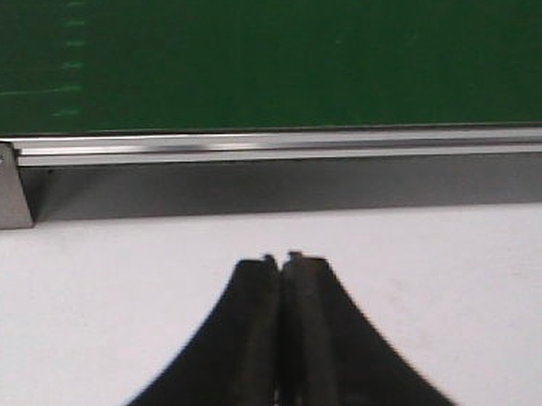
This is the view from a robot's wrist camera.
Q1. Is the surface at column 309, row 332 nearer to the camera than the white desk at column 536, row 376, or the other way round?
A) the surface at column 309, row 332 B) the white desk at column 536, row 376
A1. A) the surface at column 309, row 332

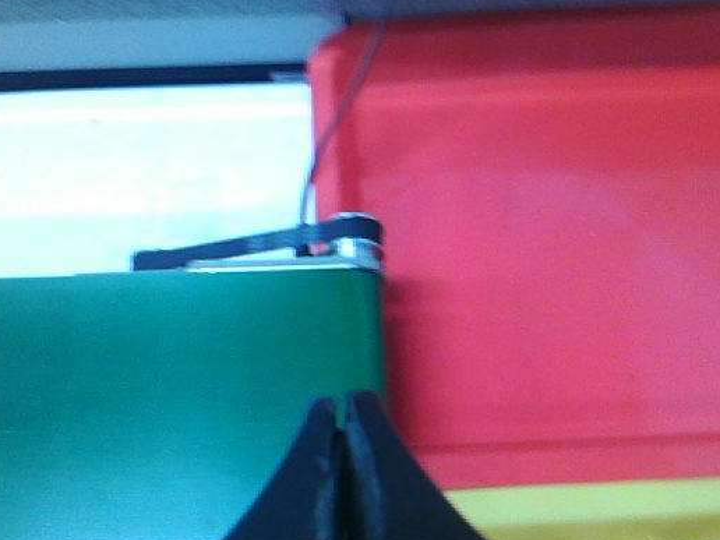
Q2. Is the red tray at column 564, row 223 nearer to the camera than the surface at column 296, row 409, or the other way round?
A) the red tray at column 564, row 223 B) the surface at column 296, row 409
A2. B) the surface at column 296, row 409

